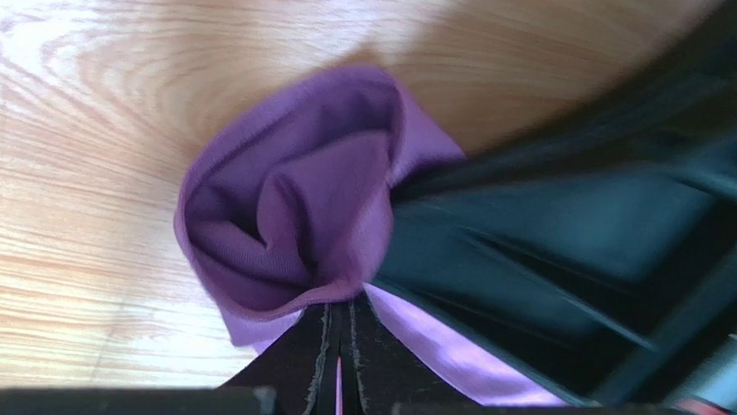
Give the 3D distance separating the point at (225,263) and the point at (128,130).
About 42 mm.
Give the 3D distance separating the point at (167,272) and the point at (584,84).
About 137 mm.
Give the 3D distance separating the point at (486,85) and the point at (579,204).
About 49 mm.
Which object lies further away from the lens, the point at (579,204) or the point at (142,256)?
The point at (142,256).
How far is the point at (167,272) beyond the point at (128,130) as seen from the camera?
About 31 mm.
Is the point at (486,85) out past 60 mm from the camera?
Yep.
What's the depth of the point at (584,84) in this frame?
About 161 mm.
